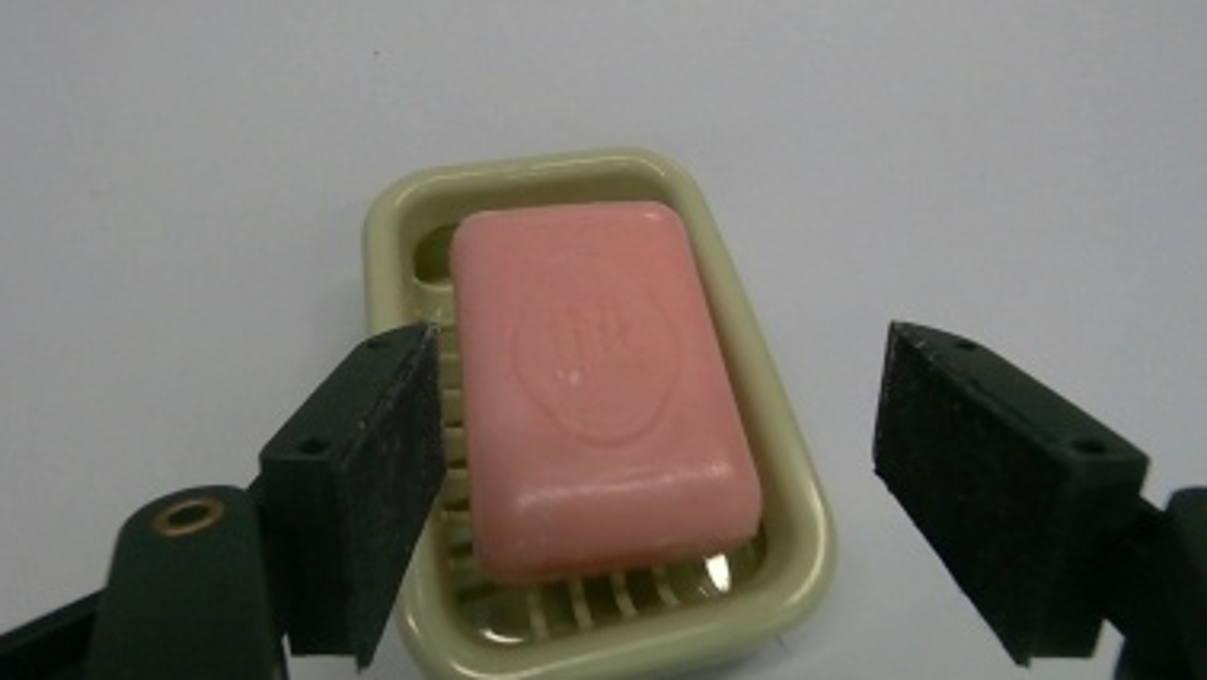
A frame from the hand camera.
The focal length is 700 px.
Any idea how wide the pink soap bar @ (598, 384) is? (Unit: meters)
Roughly 0.050 meters.
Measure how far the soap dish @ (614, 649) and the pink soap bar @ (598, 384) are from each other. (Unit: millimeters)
Roughly 46 millimeters.
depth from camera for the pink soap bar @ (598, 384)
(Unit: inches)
Roughly 5.1 inches.
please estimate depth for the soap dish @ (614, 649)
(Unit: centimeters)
Roughly 12.0 centimeters.
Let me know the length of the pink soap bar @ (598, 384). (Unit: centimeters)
Roughly 7.5 centimeters.
